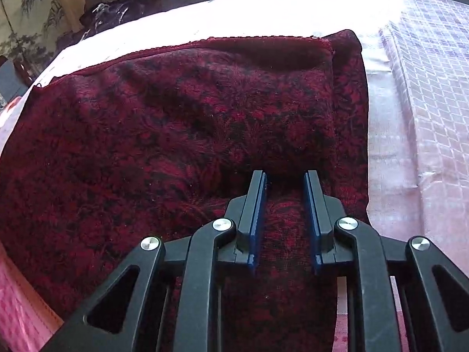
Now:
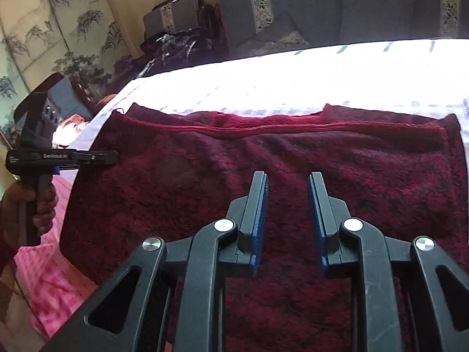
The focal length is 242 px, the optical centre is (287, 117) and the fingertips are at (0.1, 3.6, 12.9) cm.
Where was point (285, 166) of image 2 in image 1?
[130, 90]
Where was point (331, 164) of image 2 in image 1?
[171, 81]
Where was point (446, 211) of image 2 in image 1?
[312, 147]
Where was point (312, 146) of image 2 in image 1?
[158, 66]
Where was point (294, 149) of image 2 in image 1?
[141, 71]
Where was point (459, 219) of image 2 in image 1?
[340, 157]
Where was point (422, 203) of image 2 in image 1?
[279, 133]
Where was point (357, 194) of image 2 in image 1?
[193, 115]
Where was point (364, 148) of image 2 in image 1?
[214, 62]
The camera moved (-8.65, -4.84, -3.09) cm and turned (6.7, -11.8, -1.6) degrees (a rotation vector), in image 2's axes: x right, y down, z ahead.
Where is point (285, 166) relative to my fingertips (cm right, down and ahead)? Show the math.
Match in image 1: (130, 90)
Lens distortion: too large to triangulate
Depth ≈ 21.5 cm
Right of the camera = (x - centre x) × depth / focal length = (285 - 287) × 21.5 / 242 = -0.2 cm
Down from the camera = (y - centre y) × depth / focal length = (166 - 117) × 21.5 / 242 = 4.4 cm
From the fingertips = (right, down, depth) - fingertips = (-0.2, 4.4, 21.5) - (0.1, 3.6, 12.9) = (-0.3, 0.8, 8.6) cm
Between the fingers? no
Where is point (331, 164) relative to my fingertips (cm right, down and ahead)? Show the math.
Match in image 1: (171, 81)
Lens distortion: too large to triangulate
Depth ≈ 20.5 cm
Right of the camera = (x - centre x) × depth / focal length = (331 - 287) × 20.5 / 242 = 3.7 cm
Down from the camera = (y - centre y) × depth / focal length = (164 - 117) × 20.5 / 242 = 4.0 cm
From the fingertips = (right, down, depth) - fingertips = (3.7, 4.0, 20.5) - (0.1, 3.6, 12.9) = (3.6, 0.4, 7.6) cm
Between the fingers? no
